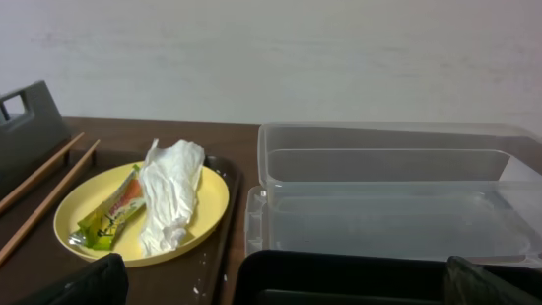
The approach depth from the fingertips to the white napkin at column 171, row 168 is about 29.4 cm.
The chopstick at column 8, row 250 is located 34.6 cm from the end effector's fingertips.
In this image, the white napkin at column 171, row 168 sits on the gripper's left.
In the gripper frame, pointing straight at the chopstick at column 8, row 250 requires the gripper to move down.
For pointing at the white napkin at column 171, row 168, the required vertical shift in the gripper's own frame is down.
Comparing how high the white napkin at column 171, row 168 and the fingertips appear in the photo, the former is higher.
